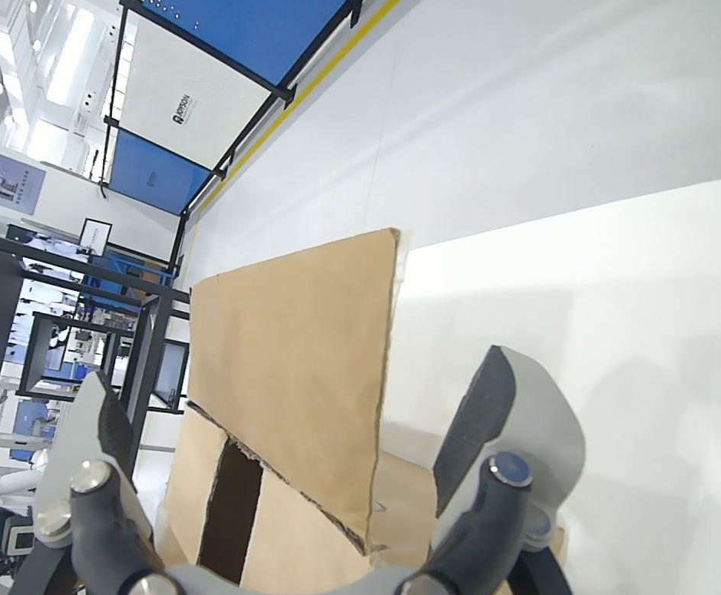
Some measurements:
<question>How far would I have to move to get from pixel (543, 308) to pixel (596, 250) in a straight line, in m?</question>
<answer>It's about 0.049 metres.</answer>
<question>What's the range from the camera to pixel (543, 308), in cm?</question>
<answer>Maybe 27.7 centimetres.</answer>
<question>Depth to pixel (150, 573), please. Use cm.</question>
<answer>Roughly 5.5 centimetres from the viewpoint.</answer>
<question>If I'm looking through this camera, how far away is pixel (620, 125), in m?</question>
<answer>Roughly 0.878 metres from the viewpoint.</answer>
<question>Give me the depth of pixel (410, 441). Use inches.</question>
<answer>The camera is 13.0 inches from pixel (410, 441).</answer>
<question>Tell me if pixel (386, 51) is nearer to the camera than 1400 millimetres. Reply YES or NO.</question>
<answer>NO</answer>
